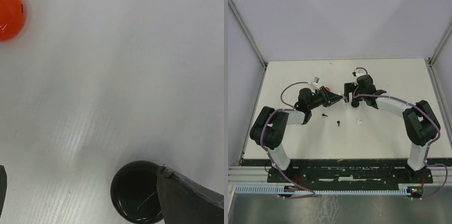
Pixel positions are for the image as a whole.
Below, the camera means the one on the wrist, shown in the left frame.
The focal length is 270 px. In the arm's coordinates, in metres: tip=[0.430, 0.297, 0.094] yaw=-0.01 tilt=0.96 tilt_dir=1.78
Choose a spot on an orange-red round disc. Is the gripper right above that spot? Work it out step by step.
Orange-red round disc: at (0, 12)
Going straight down, the gripper lands at: (109, 165)
Error right in the picture ≈ -0.091 m
Error up in the picture ≈ 0.134 m
Picture right, in the arm's axes = (cos(yaw), sin(yaw)) = (cos(-0.01), sin(-0.01)) = (1.000, -0.010)
Picture up, in the arm's axes = (-sin(yaw), cos(yaw)) = (0.010, 1.000)
Move = error right * picture right + error up * picture up = -0.091 * (1.000, -0.010) + 0.134 * (0.010, 1.000) = (-0.090, 0.135) m
Target = tip + move = (0.430, 0.297) + (-0.090, 0.135) = (0.340, 0.432) m
Distance to move = sqrt((-0.090)^2 + 0.135^2) = 0.162 m
Lined up (within 0.02 m)? 0.162 >= 0.02, so no
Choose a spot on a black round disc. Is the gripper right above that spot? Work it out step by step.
Black round disc: at (138, 192)
Going straight down, the gripper lands at: (109, 165)
Error right in the picture ≈ 0.025 m
Error up in the picture ≈ -0.019 m
Picture right, in the arm's axes = (cos(yaw), sin(yaw)) = (cos(-0.01), sin(-0.01)) = (1.000, -0.010)
Picture up, in the arm's axes = (-sin(yaw), cos(yaw)) = (0.010, 1.000)
Move = error right * picture right + error up * picture up = 0.025 * (1.000, -0.010) + (-0.019) * (0.010, 1.000) = (0.025, -0.019) m
Target = tip + move = (0.430, 0.297) + (0.025, -0.019) = (0.455, 0.278) m
Distance to move = sqrt(0.025^2 + (-0.019)^2) = 0.031 m
Lined up (within 0.02 m)? 0.031 >= 0.02, so no
